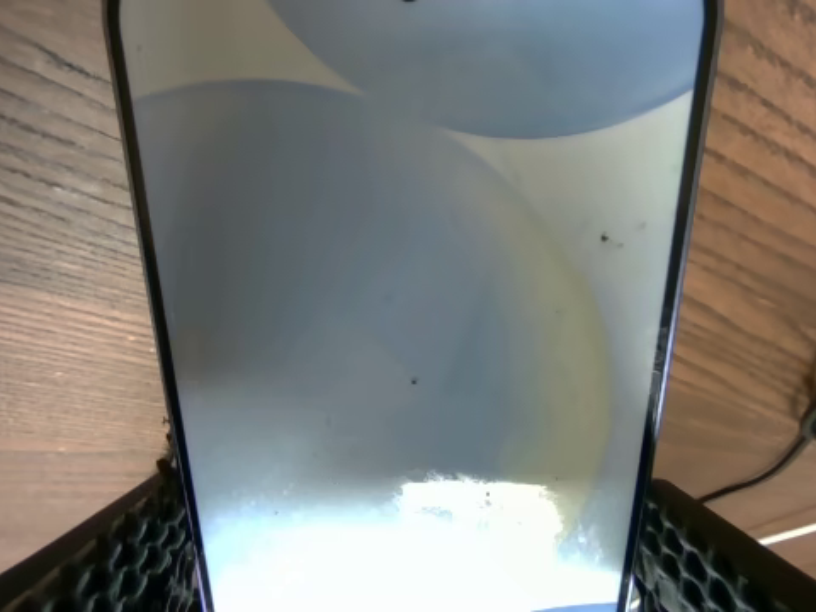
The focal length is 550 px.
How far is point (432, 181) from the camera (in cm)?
7.3
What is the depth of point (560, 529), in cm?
9.0
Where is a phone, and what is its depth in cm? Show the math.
Position in the image: (407, 291)
Endpoints: (152, 306), (679, 306)
Span in the image = 679 - 152 = 527 px
Real span ≈ 7.6 cm
Distance = focal length × real span / span in the image = 550 × 7.6 / 527 = 7.9 cm
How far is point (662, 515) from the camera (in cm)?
8.3
